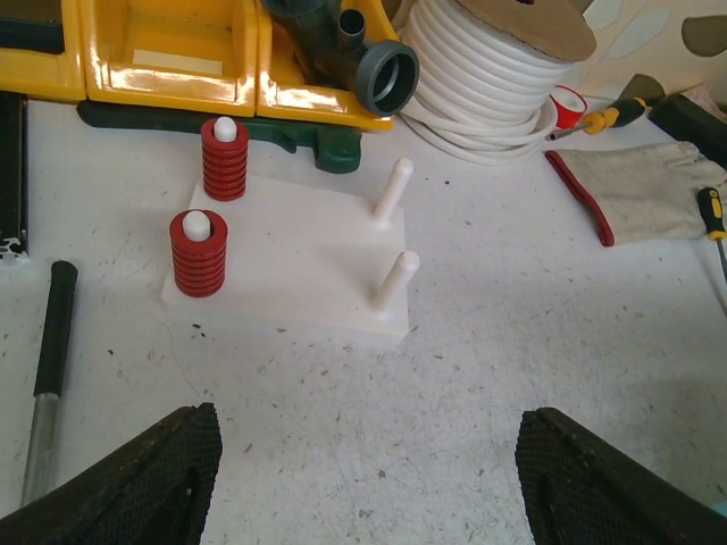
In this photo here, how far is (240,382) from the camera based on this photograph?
26.6cm

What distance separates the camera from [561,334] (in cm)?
35.3

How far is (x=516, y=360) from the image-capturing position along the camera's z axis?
0.328 m

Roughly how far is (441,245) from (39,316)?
0.281 metres

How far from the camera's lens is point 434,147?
1.446 feet

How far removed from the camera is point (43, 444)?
212 mm

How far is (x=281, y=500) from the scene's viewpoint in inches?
9.36

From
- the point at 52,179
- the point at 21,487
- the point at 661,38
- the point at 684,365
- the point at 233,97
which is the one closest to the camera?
the point at 21,487

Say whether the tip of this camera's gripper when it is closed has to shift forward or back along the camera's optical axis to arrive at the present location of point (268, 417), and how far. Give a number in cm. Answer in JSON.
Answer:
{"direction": "forward", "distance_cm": 16.4}

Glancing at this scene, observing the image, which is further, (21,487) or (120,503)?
(21,487)

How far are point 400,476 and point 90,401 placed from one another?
0.586 feet

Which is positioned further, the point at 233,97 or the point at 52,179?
the point at 233,97

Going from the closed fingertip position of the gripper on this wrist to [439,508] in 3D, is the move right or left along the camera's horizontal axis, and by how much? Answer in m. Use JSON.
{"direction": "right", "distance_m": 0.039}

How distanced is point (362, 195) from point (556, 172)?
0.231 metres

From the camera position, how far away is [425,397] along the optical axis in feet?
0.959

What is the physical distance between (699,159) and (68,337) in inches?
26.27

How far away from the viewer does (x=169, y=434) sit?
0.079 m

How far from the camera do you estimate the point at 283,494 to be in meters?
0.239

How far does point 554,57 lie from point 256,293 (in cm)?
30.8

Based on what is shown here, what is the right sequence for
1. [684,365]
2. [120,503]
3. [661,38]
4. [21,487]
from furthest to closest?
[661,38] > [684,365] > [21,487] > [120,503]

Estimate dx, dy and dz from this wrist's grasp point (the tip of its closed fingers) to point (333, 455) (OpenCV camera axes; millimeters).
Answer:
(-22, 70, 162)

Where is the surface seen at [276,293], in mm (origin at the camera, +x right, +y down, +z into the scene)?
(-63, 10, 298)

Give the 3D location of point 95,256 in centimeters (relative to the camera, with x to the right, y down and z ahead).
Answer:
(-17.7, -1.4, 28.3)

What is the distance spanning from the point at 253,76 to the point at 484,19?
0.188 m

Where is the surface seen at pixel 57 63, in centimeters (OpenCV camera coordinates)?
(-22.0, -15.1, 30.8)

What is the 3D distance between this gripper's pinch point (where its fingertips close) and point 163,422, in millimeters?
42
